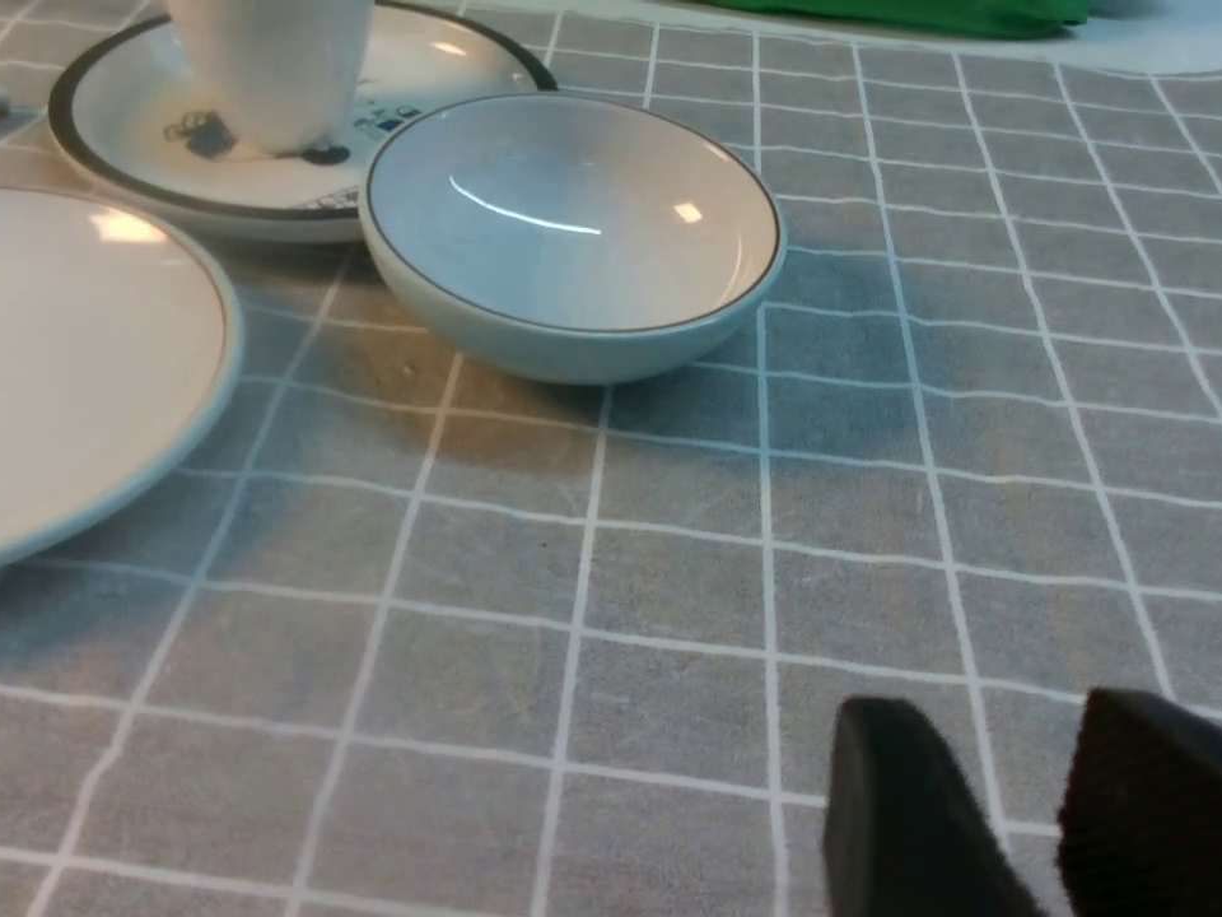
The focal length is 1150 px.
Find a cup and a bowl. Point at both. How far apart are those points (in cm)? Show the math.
Cup: pixel (271, 49), depth ≈ 40.1 cm
Bowl: pixel (577, 240), depth ≈ 39.2 cm
Gap in the image plane ≈ 12.6 cm
Depth gap = 40.1 − 39.2 = 0.9 cm
Straight-line distance = √(gap in the image plane² + depth gap²) = √(12.6² + 0.9²) = 12.6 cm
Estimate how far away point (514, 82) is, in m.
0.47
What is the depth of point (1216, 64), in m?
0.58
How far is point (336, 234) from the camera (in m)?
0.39
